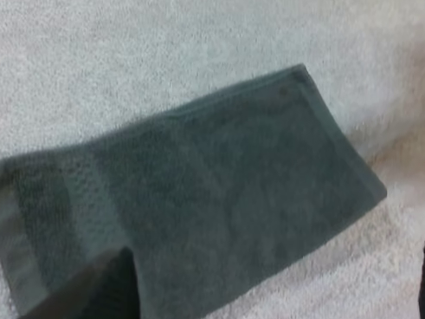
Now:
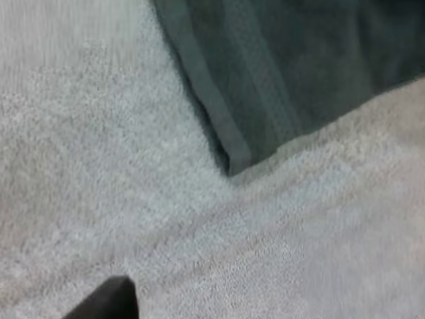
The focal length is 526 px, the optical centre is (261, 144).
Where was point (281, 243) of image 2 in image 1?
out of view
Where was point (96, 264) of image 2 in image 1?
out of view
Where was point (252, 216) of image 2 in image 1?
out of view
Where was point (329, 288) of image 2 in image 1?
out of view
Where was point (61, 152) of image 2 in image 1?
hidden
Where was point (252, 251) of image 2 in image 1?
out of view
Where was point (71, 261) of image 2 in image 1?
out of view
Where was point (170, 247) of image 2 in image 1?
out of view
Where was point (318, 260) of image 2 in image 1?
out of view
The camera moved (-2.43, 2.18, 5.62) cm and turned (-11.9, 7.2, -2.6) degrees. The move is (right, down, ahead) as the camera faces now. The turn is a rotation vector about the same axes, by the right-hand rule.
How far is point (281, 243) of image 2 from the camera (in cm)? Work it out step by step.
In image 1: out of view, so can't triangulate
Depth ≈ 37.2 cm
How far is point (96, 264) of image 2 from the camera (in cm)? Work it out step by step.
In image 1: out of view, so can't triangulate
Depth ≈ 28.9 cm
